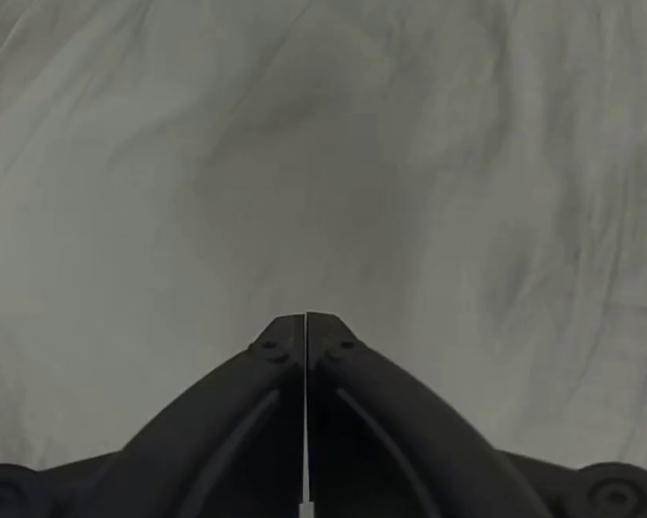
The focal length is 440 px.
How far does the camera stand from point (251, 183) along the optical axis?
0.20 m

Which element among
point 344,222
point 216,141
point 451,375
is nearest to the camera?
point 451,375

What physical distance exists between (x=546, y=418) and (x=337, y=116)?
0.527 ft

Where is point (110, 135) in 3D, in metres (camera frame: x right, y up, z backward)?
(-0.120, 0.064, -0.223)

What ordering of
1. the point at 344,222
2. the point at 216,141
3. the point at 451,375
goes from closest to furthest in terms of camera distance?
the point at 451,375 < the point at 344,222 < the point at 216,141

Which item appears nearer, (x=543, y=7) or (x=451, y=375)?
(x=451, y=375)

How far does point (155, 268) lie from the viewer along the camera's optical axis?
7.93 inches

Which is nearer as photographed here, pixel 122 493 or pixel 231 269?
pixel 122 493

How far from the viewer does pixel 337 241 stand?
0.19 metres

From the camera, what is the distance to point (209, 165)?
20.7 cm

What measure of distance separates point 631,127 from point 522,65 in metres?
0.06

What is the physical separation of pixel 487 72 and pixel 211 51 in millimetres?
151

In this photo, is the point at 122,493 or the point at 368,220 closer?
the point at 122,493

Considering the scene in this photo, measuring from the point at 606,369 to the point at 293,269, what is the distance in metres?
0.14

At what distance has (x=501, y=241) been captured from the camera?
0.17 meters

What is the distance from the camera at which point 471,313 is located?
0.563 feet

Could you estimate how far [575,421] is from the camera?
0.507 feet

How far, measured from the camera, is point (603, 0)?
0.18 meters

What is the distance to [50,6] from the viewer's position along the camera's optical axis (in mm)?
268

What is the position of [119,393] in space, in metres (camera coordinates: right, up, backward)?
(-0.093, -0.068, -0.192)

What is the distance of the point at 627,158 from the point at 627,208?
2.4cm

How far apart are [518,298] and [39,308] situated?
23.2 cm

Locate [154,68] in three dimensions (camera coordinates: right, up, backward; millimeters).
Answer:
(-100, 107, -228)
